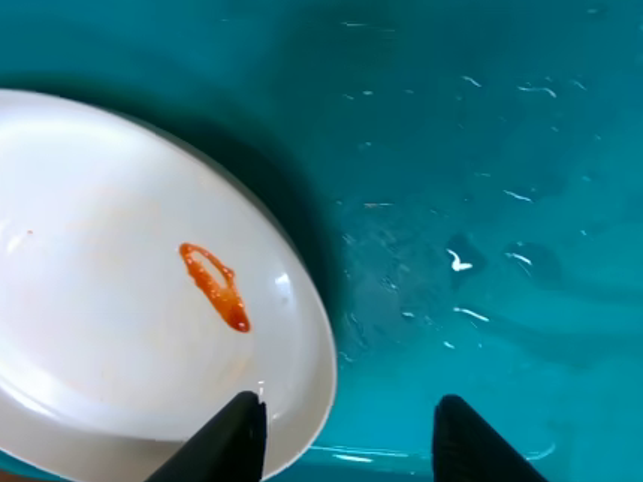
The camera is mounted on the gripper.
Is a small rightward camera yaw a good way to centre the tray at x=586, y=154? yes
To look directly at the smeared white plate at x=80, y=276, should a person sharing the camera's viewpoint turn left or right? left
